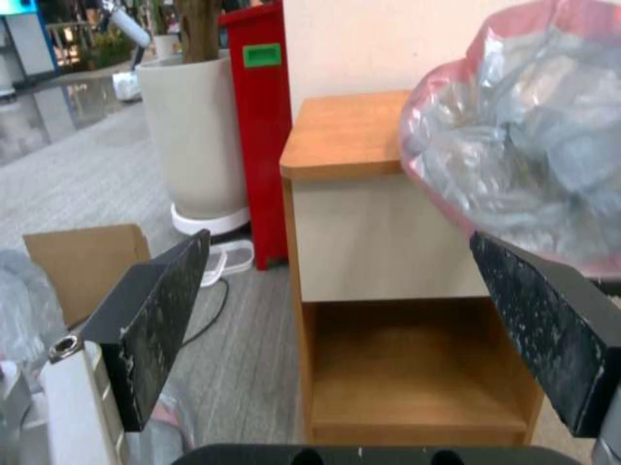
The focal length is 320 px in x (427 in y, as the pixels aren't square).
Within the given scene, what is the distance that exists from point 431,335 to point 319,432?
293 mm

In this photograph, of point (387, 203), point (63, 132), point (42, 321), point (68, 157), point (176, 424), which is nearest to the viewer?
point (387, 203)

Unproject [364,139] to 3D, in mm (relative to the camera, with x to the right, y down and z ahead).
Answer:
(73, -94, 426)

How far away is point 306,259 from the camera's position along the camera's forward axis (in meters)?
0.436

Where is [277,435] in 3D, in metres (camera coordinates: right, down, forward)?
(-0.067, 0.305, 0.628)

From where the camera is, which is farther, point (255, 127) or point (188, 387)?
point (255, 127)

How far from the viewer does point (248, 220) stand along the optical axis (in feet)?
3.726

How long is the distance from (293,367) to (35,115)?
156.90 inches

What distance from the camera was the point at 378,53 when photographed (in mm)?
665

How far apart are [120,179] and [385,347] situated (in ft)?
5.482

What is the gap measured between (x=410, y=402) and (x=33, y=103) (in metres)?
5.141

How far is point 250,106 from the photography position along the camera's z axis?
85.2 cm

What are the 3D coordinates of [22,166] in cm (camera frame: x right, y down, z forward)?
(-190.7, -32.8, 206.9)

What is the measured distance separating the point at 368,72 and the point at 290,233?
395mm

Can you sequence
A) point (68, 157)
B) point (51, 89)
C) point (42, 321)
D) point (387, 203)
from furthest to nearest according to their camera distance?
point (51, 89), point (68, 157), point (42, 321), point (387, 203)

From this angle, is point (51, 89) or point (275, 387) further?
point (51, 89)

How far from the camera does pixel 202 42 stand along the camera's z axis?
0.992 m

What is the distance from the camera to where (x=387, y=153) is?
381 millimetres

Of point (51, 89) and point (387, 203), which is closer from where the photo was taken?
point (387, 203)

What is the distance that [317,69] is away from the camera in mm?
686

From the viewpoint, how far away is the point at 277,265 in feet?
3.406

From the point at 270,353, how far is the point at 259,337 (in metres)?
0.056

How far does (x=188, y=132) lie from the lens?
957 mm
